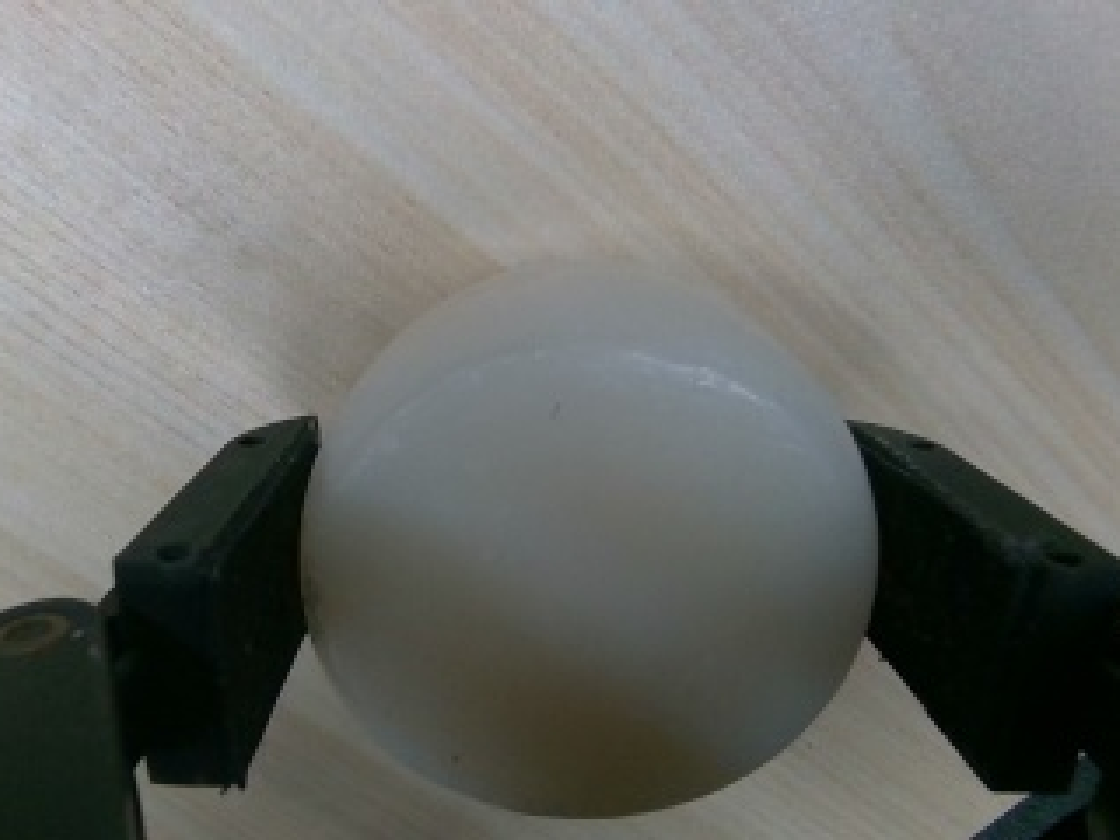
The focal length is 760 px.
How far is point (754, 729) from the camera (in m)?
0.08
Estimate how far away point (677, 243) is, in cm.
10.4
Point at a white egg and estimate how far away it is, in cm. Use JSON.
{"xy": [593, 530], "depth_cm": 7.2}
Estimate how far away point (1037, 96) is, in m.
0.10
